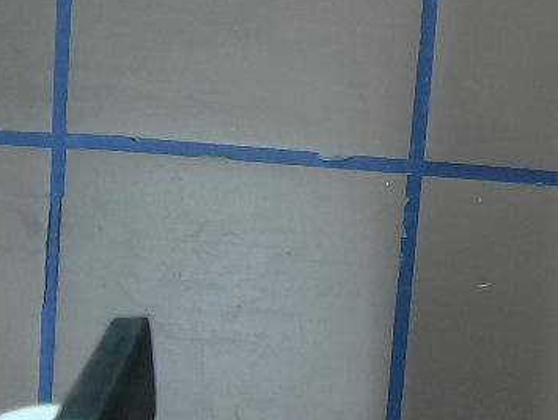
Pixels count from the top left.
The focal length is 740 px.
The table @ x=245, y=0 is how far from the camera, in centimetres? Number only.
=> 46.4
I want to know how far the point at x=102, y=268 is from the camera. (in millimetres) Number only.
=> 504
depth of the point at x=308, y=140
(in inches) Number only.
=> 18.6
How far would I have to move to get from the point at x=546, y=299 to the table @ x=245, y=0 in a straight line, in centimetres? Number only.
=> 27.2
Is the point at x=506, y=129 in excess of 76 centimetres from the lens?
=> No
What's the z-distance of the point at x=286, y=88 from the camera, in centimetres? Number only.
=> 47.0
